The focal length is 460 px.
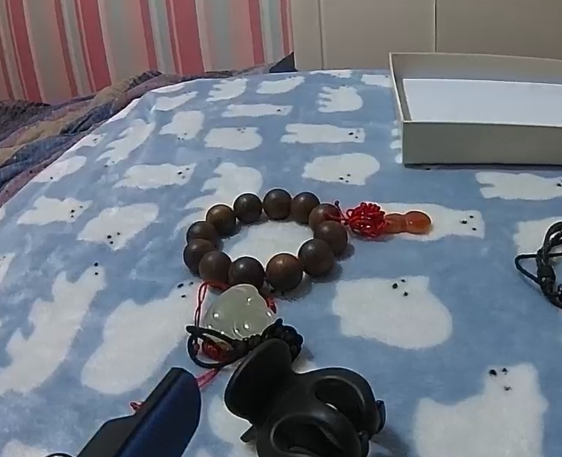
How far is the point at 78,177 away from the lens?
40.5cm

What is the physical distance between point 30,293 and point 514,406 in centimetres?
27.8

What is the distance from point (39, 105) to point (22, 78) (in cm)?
55.9

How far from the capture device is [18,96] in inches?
89.66

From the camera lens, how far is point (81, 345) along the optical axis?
22.0 cm

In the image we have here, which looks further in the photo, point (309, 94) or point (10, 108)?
point (10, 108)

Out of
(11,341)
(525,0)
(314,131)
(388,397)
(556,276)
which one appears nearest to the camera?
(388,397)

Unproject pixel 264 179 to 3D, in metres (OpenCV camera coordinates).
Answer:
(-0.013, -0.036, 0.341)

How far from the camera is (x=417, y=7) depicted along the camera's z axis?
3.541ft

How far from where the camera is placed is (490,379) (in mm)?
169

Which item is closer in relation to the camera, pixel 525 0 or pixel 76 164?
pixel 76 164

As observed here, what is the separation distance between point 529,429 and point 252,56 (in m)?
1.927

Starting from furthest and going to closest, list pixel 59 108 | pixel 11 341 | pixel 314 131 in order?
pixel 59 108 > pixel 314 131 > pixel 11 341

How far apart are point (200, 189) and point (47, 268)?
0.421ft

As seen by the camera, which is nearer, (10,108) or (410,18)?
(410,18)

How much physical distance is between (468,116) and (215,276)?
299 mm

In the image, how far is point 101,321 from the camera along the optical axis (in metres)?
0.234

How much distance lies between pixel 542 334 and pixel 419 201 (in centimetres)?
13.1

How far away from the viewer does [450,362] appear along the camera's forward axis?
0.593ft

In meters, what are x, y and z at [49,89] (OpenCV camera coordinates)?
(-1.302, -0.741, 2.206)

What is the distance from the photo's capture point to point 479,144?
1.026ft

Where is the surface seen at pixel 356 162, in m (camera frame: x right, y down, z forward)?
(0.058, -0.051, 0.351)

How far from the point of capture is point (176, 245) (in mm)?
285
